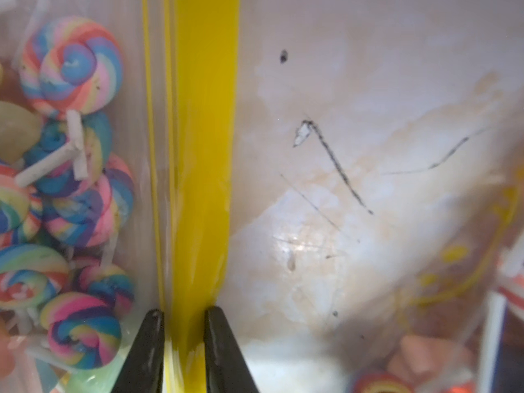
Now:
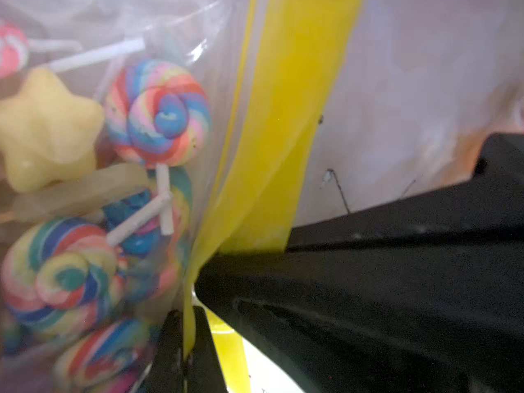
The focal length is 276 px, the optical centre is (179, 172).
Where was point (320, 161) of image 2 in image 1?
[291, 110]
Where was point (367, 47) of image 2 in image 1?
out of view
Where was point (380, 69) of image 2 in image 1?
out of view
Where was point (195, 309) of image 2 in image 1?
moved
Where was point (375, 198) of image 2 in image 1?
[390, 162]
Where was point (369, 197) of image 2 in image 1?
[379, 160]
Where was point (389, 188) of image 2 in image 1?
[415, 149]
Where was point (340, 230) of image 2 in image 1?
moved
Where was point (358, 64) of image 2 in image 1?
out of view
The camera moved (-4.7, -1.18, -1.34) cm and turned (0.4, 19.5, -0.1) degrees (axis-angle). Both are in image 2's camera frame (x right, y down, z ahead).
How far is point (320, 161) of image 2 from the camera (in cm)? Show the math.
Same point in image 1: (291, 110)
Lens distortion: small
Without the rotation = (291, 110) rotated by (-0.4, -19.5, 0.1) degrees = (191, 117)
Shift in x = 191 - 320 = -129 px
Pixels from centre = 191 - 179 = 12 px
Depth = (focal length * move right - pixels from centre * move ahead) / shift = (276 * (-4.7) - 12 * (-1.34)) / (-129) = (-1297.2 - (-16.08)) / (-129) = -1281.12 / (-129) = 9.9 cm
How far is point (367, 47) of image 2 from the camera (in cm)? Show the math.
Same point in image 1: out of view, so can't triangulate
Estimated depth ~ 9.2 cm
